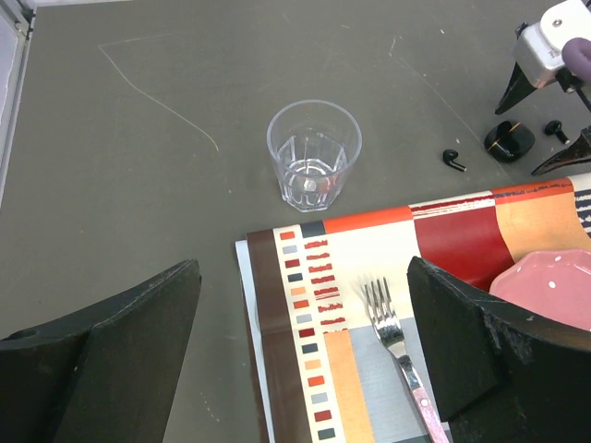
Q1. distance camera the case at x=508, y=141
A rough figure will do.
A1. It's roughly 40 cm from the lens.

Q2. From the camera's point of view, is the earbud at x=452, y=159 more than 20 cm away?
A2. yes

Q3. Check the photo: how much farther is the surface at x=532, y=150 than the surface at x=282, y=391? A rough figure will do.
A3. Approximately 11 cm.

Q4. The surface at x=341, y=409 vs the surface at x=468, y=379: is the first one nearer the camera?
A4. no

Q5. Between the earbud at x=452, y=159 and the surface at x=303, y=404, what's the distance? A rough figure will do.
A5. 30 cm or so.

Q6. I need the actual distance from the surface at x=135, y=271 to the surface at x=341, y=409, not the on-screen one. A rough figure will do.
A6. Roughly 23 cm in a straight line.

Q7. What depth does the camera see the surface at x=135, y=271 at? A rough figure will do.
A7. It's roughly 36 cm from the lens.

